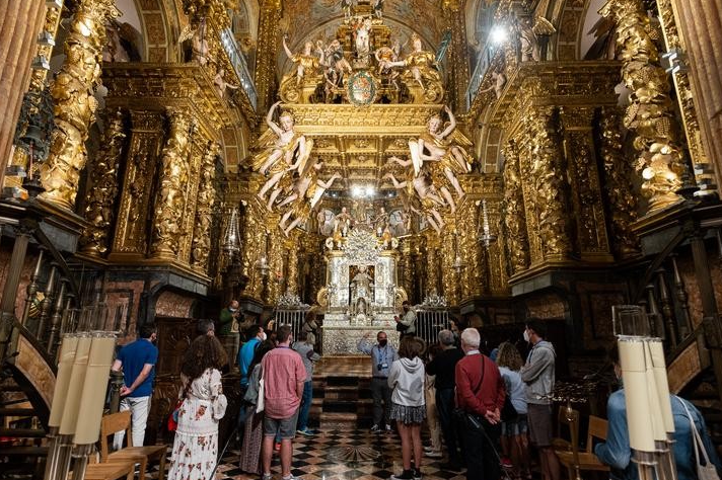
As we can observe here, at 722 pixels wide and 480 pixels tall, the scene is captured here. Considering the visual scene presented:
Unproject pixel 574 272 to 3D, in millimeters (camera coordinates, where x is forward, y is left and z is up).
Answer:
(5719, -3227, -500)

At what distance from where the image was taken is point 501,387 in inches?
126

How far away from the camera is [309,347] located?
5.75 m

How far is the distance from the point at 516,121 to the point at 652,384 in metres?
7.11

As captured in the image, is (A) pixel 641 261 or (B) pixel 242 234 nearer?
(A) pixel 641 261

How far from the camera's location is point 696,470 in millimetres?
1887

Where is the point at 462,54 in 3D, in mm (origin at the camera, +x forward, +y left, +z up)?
(12294, -3307, 6056)

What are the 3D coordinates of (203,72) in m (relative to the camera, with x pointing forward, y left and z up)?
(7.00, 2.96, 3.14)

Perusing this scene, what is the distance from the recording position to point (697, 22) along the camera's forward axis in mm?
3371

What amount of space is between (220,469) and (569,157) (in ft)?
22.5

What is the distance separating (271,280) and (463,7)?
1122 cm

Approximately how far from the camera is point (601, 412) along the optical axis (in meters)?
3.94

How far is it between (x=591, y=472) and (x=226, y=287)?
6.84 metres

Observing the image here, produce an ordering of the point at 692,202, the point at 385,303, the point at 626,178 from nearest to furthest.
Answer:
1. the point at 692,202
2. the point at 626,178
3. the point at 385,303

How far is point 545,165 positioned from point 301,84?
8.62 m

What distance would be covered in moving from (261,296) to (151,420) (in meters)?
6.87

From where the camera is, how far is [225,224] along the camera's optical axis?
35.1 ft

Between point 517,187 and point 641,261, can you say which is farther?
point 517,187

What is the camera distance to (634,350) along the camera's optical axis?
1.30m

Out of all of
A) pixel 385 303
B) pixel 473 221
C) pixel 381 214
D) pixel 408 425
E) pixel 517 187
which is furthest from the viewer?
pixel 381 214

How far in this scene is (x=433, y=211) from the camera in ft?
47.1

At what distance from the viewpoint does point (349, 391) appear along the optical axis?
23.7 ft

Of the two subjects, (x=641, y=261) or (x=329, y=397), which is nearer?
(x=641, y=261)
